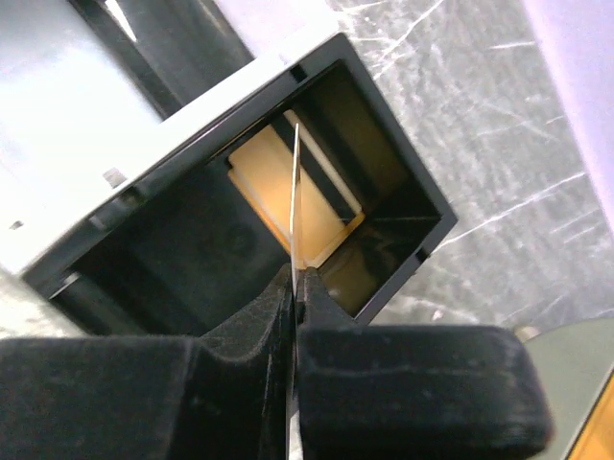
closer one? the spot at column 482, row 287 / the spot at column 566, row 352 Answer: The spot at column 566, row 352 is the nearer one.
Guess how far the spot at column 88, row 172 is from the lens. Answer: Roughly 20.0 cm from the viewpoint.
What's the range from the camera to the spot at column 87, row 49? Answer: Roughly 19.9 cm from the viewpoint.
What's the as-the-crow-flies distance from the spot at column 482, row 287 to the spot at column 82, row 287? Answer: Just about 30.7 cm.
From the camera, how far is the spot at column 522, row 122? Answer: Roughly 36.1 cm from the viewpoint.
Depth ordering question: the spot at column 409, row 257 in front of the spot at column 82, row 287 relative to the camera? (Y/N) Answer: N
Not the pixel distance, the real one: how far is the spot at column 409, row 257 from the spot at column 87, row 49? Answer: 20.5 cm or so.
